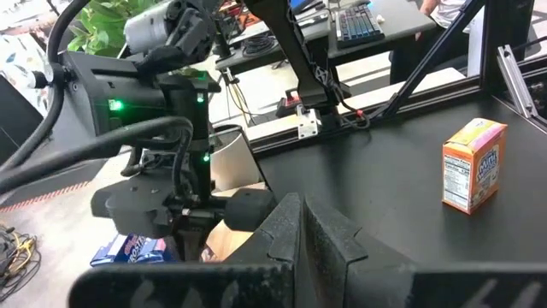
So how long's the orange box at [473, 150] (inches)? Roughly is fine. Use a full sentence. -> The real-world length of the orange box at [473, 150] comes to approximately 5 inches.
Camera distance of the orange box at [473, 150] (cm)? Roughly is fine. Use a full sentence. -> From where the picture was taken, the orange box at [473, 150] is about 35 centimeters away.
